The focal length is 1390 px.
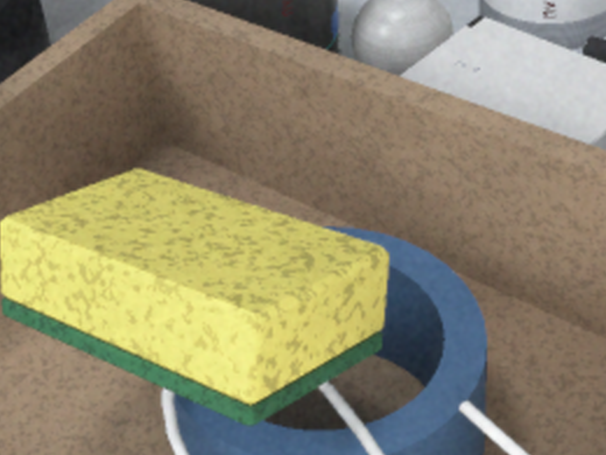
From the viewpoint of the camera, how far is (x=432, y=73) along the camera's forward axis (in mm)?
579

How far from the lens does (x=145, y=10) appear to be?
55.5 cm

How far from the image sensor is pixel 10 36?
24.26 inches

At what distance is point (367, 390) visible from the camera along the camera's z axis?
1.626 ft

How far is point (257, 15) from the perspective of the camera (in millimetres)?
572

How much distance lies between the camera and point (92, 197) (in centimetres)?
44.2

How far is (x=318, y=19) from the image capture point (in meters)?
0.59

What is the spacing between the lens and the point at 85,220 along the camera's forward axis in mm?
423
